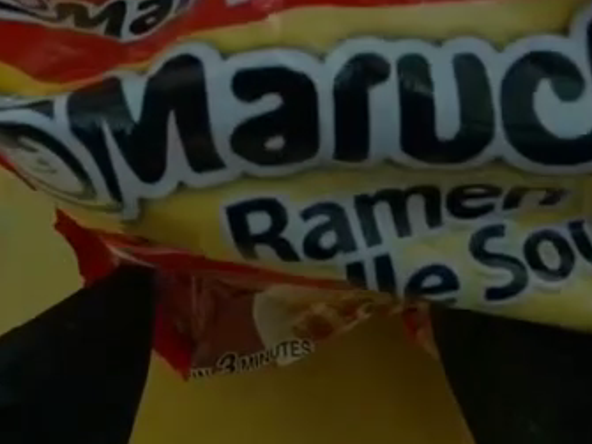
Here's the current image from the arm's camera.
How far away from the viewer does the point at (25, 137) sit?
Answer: ~5.9 cm.
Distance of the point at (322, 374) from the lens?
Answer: ~14.3 cm.
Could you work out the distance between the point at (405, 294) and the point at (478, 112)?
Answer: ~2.4 cm.
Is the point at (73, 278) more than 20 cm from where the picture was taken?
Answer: No.
